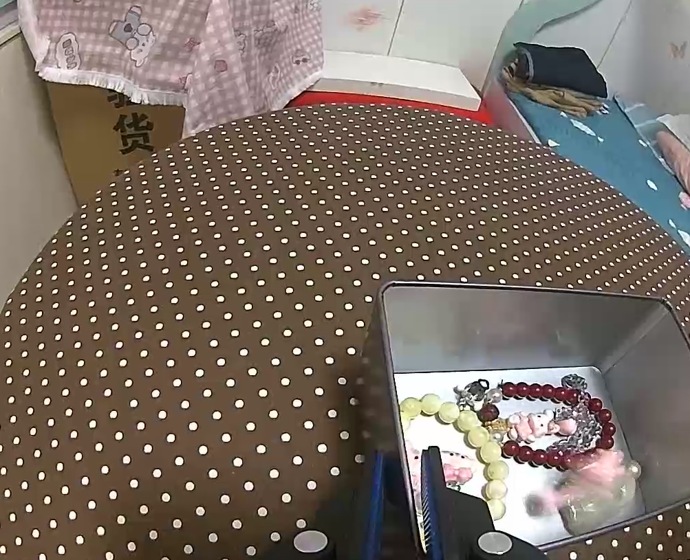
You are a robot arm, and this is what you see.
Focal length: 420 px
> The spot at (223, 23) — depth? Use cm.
approx. 64.3 centimetres
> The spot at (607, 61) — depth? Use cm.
approx. 130.6 centimetres
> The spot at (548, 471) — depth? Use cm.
approx. 16.8 centimetres
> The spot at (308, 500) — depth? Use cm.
approx. 15.7 centimetres
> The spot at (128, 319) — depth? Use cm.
approx. 20.7 centimetres
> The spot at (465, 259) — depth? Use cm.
approx. 26.0 centimetres
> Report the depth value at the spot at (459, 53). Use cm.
approx. 140.0 centimetres
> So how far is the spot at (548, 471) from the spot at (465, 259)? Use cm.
approx. 13.9 centimetres
